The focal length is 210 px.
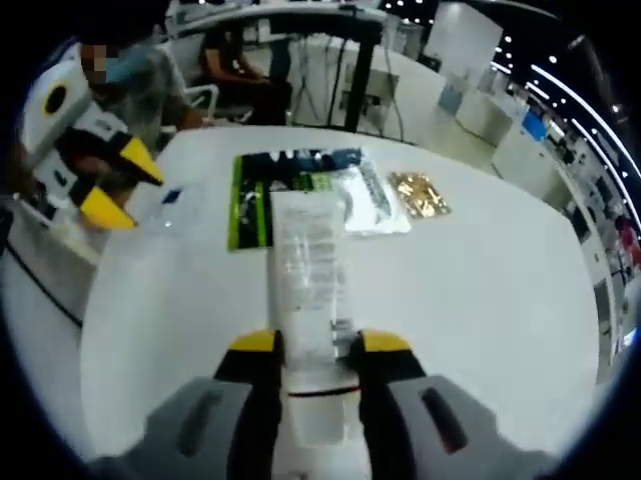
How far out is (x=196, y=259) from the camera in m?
0.145

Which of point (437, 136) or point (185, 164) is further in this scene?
point (437, 136)

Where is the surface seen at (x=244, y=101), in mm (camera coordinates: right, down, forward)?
(-495, -898, 1089)

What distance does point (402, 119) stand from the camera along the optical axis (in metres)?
1.485

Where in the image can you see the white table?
(501, 300)

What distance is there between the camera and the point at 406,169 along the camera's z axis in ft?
0.773

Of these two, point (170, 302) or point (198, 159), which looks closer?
point (170, 302)

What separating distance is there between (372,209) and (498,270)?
0.548 feet

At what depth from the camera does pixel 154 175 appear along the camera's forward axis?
0.380ft

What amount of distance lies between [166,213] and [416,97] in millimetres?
1836

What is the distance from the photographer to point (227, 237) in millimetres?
159

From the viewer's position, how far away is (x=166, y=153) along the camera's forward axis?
0.211 m

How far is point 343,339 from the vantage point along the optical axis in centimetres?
10.6

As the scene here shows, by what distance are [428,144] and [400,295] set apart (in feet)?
7.047

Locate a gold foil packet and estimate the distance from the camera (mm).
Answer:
(419,194), 212 mm

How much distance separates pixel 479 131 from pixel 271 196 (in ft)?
11.339

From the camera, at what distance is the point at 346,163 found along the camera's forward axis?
218 millimetres

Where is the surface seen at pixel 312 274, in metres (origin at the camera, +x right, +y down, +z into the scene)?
(-0.005, 0.021, 0.121)

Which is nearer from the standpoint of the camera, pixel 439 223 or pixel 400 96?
pixel 439 223
